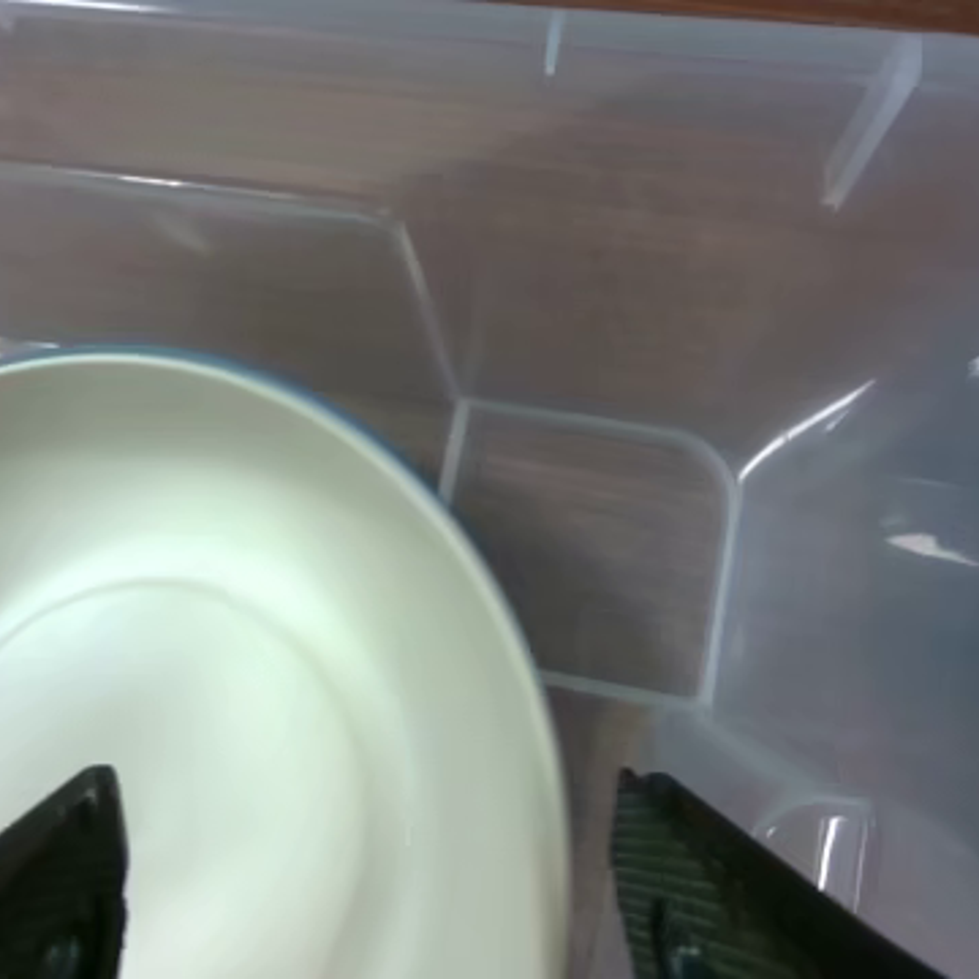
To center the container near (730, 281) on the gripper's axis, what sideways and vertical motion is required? You'd move 6.0 centimetres to the right and 3.9 centimetres up.
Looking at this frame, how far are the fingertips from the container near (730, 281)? Around 11.3 centimetres to the container near (730, 281).
